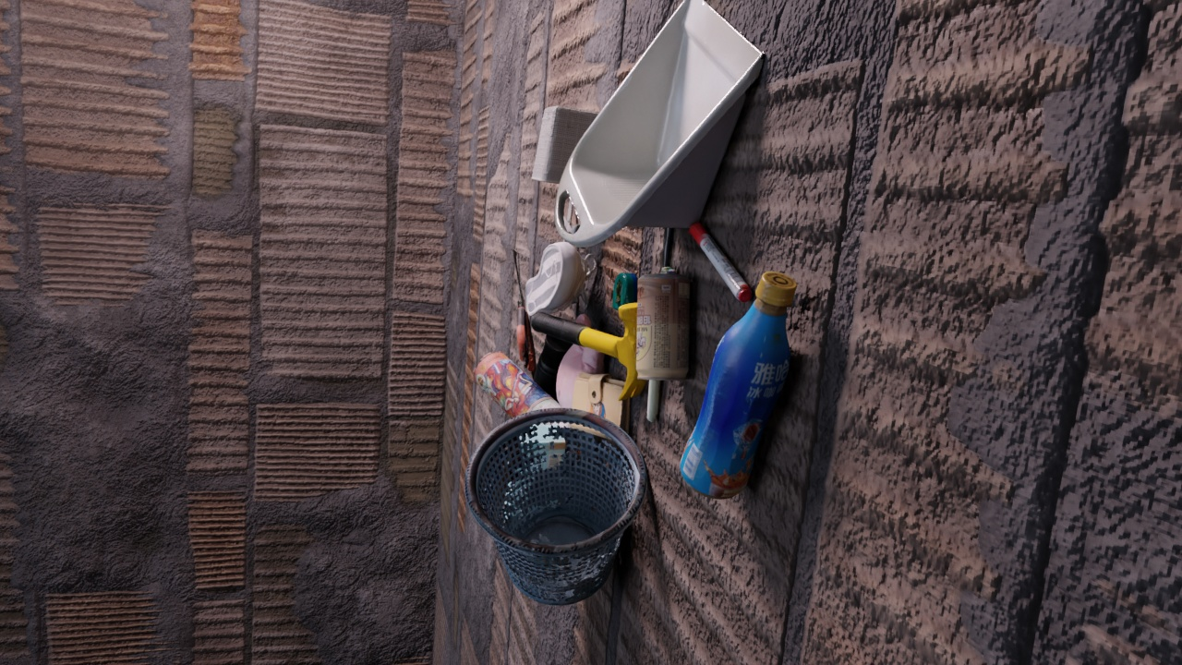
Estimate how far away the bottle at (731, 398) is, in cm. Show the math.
Edges: (782, 272), (706, 495)
True size across the line of sight ≈ 20.7 cm
Size in the image = sqrt((782 - 706)^2 + (495 - 272)^2) = 236 px
Focal length ≈ 850 px
Depth = focal length * true size / size in the image = 850 * 20.7 / 236 = 74.6 cm
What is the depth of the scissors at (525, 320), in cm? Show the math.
Edges: (515, 249), (533, 378)
True size across the line of sight ≈ 21.5 cm
Size in the image = sqrt((533 - 515)^2 + (378 - 249)^2) = 130 px
Depth = focal length * true size / size in the image = 850 * 21.5 / 130 = 140.6 cm
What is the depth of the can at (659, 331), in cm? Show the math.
Edges: (664, 271), (662, 380)
True size across the line of sight ≈ 12.1 cm
Size in the image = sqrt((664 - 662)^2 + (380 - 271)^2) = 109 px
Depth = focal length * true size / size in the image = 850 * 12.1 / 109 = 94.4 cm
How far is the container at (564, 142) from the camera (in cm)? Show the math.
Edges: (570, 108), (556, 183)
True size across the line of sight ≈ 11.8 cm
Size in the image = sqrt((570 - 556)^2 + (183 - 108)^2) = 76 px
Depth = focal length * true size / size in the image = 850 * 11.8 / 76 = 132.0 cm
